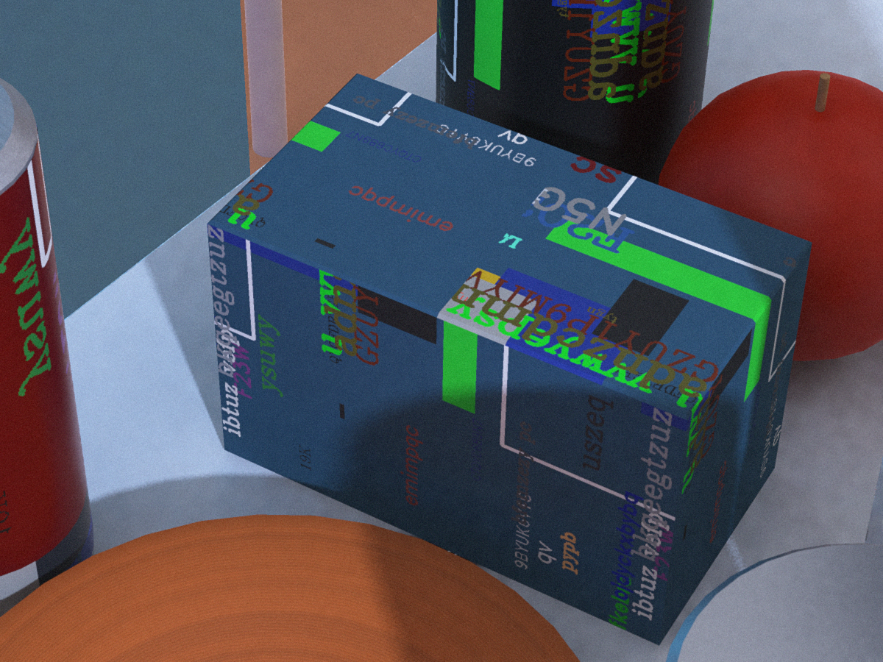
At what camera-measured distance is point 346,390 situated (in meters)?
0.538

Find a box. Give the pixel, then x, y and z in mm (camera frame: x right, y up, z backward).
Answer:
[505, 349], at (14, -4, -500)

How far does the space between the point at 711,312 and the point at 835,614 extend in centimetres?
13.7

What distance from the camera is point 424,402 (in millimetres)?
526

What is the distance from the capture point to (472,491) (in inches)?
21.15

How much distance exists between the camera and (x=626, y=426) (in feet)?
1.624

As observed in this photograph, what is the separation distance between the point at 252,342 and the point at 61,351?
59mm

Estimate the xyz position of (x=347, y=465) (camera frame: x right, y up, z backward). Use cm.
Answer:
(-2.3, -3.3, -55.6)

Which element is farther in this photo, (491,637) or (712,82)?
(712,82)

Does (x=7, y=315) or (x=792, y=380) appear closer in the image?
(x=7, y=315)

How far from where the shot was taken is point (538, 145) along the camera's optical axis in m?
0.547

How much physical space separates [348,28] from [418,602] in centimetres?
145.1

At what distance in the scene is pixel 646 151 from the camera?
61.4 centimetres

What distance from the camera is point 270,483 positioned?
57.2 centimetres

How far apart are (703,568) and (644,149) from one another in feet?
0.408

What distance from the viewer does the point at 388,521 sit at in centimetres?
56.2

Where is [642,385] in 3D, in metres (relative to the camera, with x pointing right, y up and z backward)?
(0.043, -0.012, -0.490)

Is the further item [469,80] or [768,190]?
[469,80]
